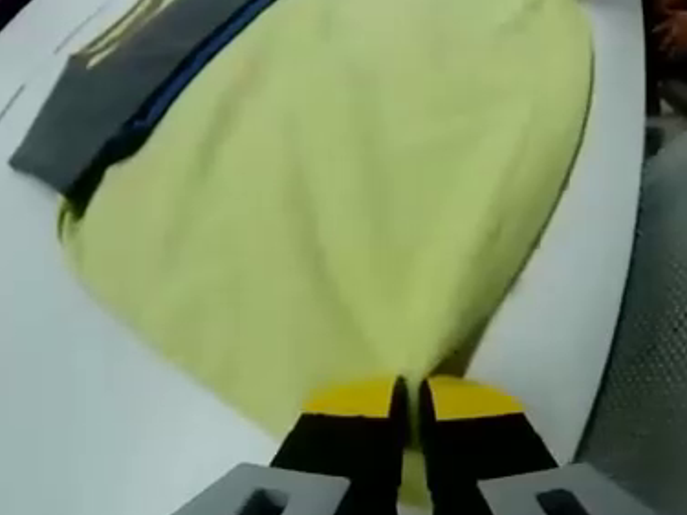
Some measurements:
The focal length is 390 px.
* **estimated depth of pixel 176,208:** 7 inches
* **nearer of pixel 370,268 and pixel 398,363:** Pixel 398,363
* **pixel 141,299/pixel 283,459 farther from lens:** Pixel 141,299
